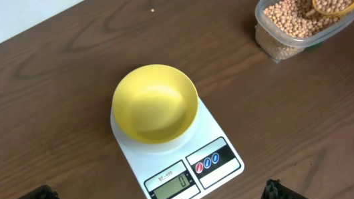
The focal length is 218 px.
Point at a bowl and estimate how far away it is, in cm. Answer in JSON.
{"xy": [155, 103], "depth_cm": 33.9}
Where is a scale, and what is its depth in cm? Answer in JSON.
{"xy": [175, 180], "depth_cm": 32.4}
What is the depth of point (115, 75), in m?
0.417
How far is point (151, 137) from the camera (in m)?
0.324
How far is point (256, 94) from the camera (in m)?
0.383
